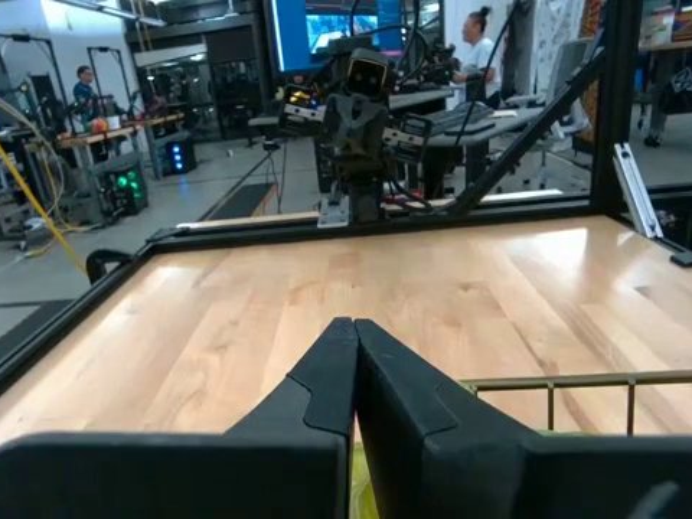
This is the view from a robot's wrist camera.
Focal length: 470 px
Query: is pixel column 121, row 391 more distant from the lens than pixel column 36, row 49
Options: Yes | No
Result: No
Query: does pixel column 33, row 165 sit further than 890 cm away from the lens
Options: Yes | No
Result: No
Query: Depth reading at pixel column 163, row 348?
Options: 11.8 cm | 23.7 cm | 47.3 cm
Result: 47.3 cm
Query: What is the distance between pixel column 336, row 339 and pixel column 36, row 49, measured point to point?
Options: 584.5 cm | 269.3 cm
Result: 584.5 cm
